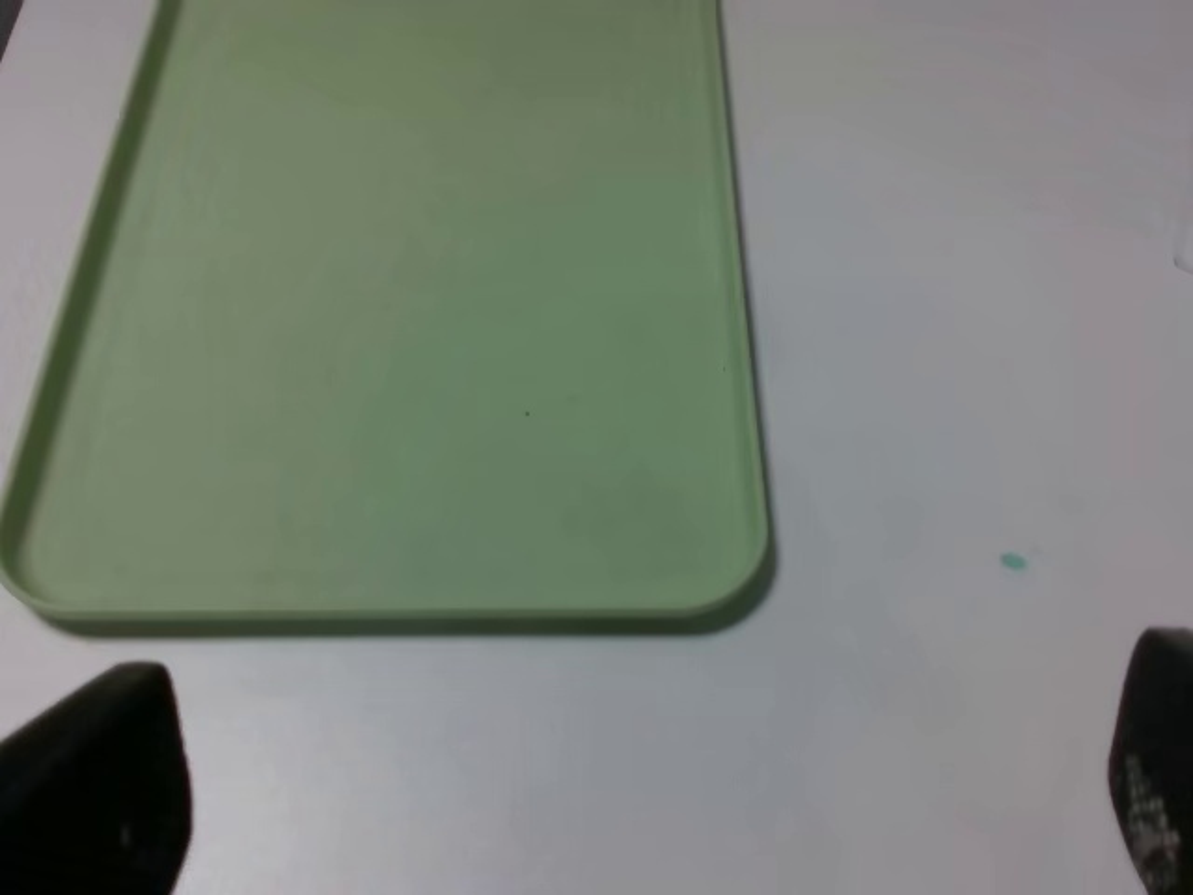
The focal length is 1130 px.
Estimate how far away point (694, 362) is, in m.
0.423
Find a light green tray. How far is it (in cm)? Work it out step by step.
Pixel: (399, 355)
Endpoints: (62, 312), (744, 312)
Span in the image = 744 - 62 = 682 px
Physical span ≈ 25.3 cm
Depth = focal length × physical span / span in the image = 1130 × 25.3 / 682 = 41.9 cm
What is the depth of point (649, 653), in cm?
36.1
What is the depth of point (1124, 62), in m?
0.525
